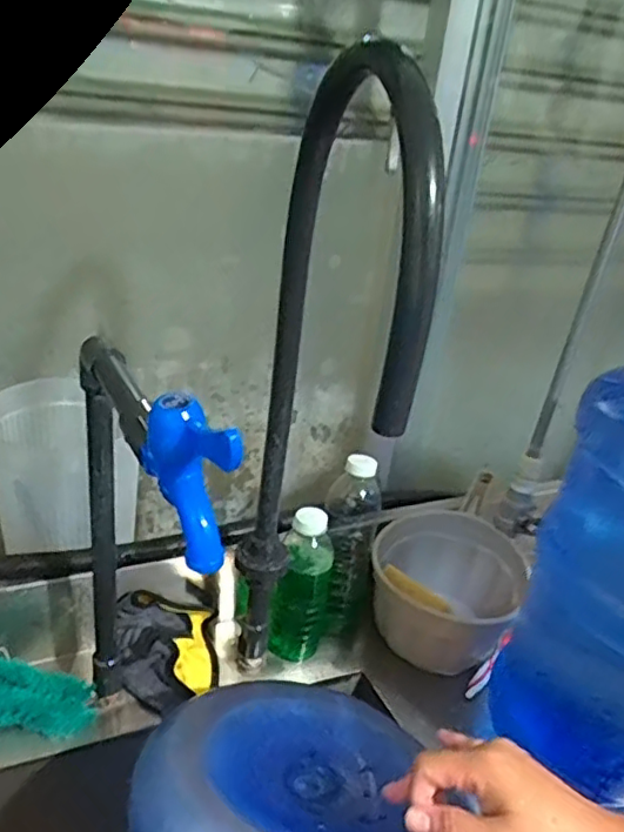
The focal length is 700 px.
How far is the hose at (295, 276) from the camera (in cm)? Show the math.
Edge pixels: (321, 83), (275, 534)
Real size ~ 31.4 cm
Size in pixels = sqrt((321 - 275)**2 + (534 - 83)**2) = 453 px
Depth = focal length * real size / size in pixels = 700 * 31.4 / 453 = 48.5 cm
